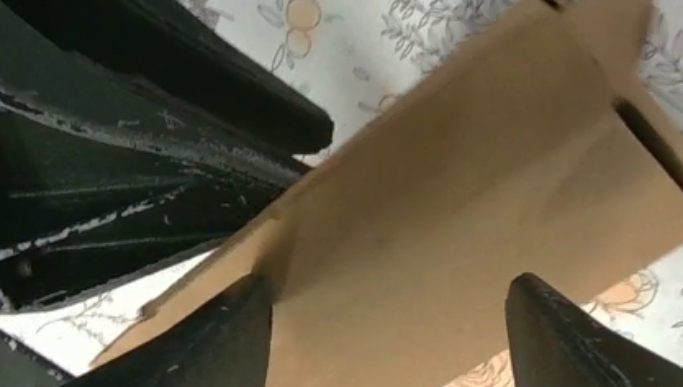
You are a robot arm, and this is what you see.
Please compare the spot at x=348, y=153 and the spot at x=305, y=384 and say which is nearer to the camera. The spot at x=348, y=153.
Out of the spot at x=572, y=335 and the spot at x=547, y=86, which is closer in? The spot at x=572, y=335 is closest.
Estimate the distance from the camera to the spot at x=279, y=350. A rough figure will do. Estimated at 167 millimeters.
The spot at x=557, y=355 or the spot at x=69, y=92: which one is nearer the camera? Looks like the spot at x=557, y=355.
